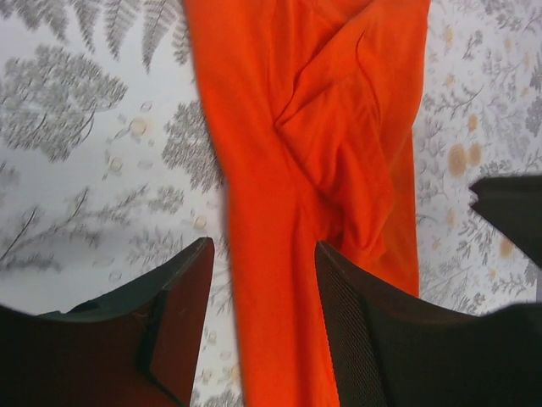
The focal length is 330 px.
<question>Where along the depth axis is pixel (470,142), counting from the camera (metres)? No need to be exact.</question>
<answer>0.40</answer>
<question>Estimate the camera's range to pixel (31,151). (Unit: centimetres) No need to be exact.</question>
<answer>17</answer>
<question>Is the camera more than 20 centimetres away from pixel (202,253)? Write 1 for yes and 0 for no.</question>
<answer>0</answer>
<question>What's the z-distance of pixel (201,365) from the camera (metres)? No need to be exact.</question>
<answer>0.23</answer>
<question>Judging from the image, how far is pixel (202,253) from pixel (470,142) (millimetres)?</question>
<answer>396</answer>
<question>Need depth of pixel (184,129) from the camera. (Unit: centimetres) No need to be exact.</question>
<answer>21</answer>
